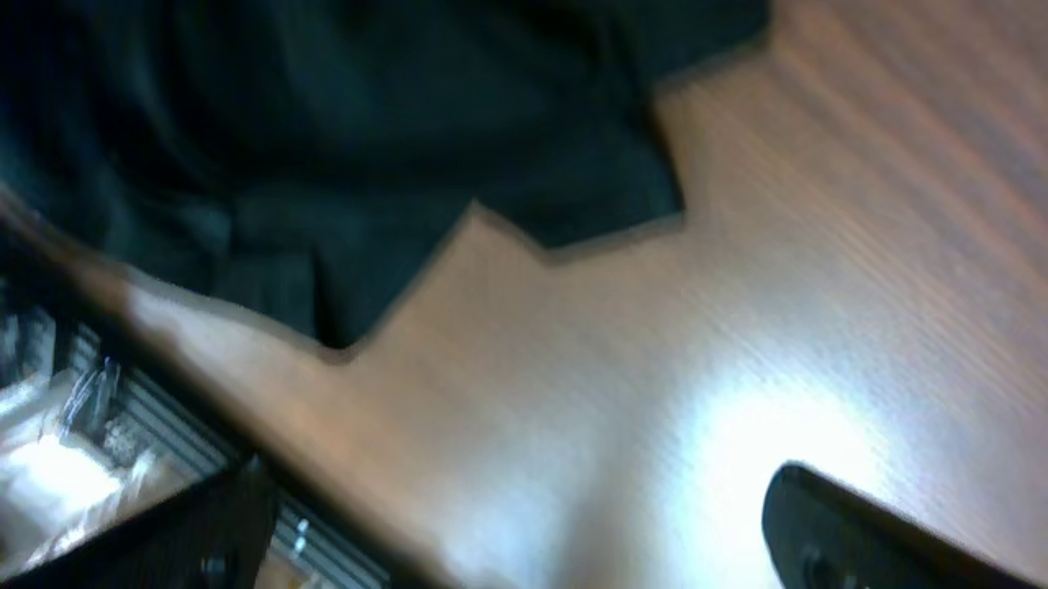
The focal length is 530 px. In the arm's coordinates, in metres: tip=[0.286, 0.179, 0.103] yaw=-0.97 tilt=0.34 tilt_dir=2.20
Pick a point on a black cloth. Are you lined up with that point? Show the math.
Black cloth: pixel (259, 141)
Going straight down, the gripper lands at: (625, 265)
Gap right in the picture ~ -0.157 m
Gap up in the picture ~ 0.034 m
Picture right, in the arm's axes = (cos(yaw), sin(yaw)) = (cos(-0.97), sin(-0.97)) = (0.565, -0.825)
Picture up, in the arm's axes = (-sin(yaw), cos(yaw)) = (0.825, 0.565)
Move = gap right * picture right + gap up * picture up = -0.157 * (0.565, -0.825) + 0.034 * (0.825, 0.565) = (-0.061, 0.149) m
Goal = tip + move = (0.286, 0.179) + (-0.061, 0.149) = (0.225, 0.328) m
Distance to move = sqrt((-0.061)**2 + 0.149**2) = 0.161 m
Lined up (within 0.02 m)? 0.161 >= 0.02, so no
